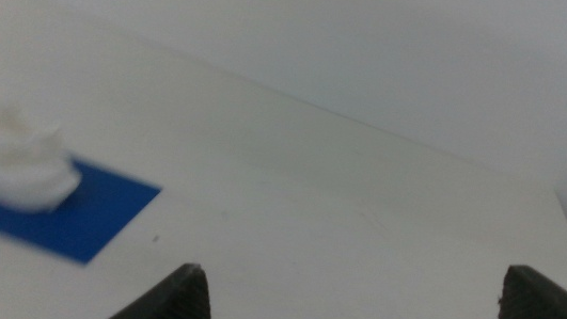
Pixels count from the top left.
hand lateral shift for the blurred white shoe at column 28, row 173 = 21 cm to the left
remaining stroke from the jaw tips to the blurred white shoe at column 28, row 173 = 21 cm
